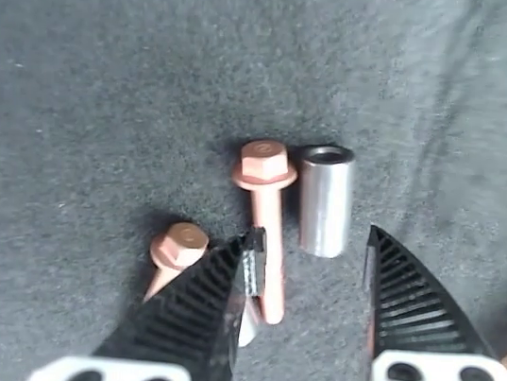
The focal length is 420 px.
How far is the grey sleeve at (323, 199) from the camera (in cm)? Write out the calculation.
Real size ≈ 3.9 cm
Edge pixels: (323, 145), (323, 257)
Size in the image = 257 − 145 = 112 px
Distance = focal length × real size ÷ size in the image = 420 × 3.9 ÷ 112 = 14.6 cm
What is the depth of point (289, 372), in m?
0.195
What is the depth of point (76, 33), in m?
0.129
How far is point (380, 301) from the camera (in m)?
0.095
